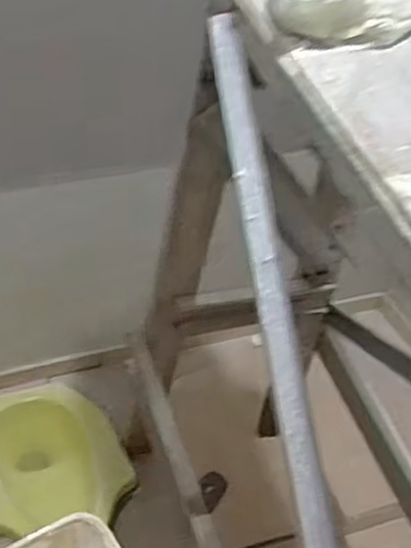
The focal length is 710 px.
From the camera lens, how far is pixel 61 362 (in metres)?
1.745

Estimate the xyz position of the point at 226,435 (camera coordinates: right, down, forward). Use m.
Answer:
(0.049, 0.374, 1.623)

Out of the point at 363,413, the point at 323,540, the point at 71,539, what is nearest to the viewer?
the point at 71,539

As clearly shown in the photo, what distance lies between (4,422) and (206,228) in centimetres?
77.2

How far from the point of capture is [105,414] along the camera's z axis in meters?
1.635

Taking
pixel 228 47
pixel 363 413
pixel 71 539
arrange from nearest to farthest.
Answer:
1. pixel 71 539
2. pixel 228 47
3. pixel 363 413

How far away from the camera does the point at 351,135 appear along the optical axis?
2.220ft

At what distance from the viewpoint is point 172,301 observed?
4.121ft

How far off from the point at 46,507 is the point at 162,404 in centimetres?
42.9

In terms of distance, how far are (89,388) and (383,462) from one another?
793 millimetres

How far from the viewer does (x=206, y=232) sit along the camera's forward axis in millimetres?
1121

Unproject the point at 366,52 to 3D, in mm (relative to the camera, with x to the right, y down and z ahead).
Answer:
(159, -218, 780)

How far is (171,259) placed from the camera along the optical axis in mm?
1176

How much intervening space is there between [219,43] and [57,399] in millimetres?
994

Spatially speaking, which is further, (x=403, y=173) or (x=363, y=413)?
(x=363, y=413)

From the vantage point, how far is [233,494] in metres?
1.592

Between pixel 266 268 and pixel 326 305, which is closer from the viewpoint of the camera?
pixel 266 268

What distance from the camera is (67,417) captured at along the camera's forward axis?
1589mm

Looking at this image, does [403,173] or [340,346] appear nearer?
[403,173]

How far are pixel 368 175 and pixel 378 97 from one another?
0.117 meters

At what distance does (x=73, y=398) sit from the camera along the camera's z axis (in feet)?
5.276

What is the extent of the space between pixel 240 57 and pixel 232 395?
943 mm

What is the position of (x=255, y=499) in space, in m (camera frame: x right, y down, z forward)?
(0.112, 0.504, 1.552)
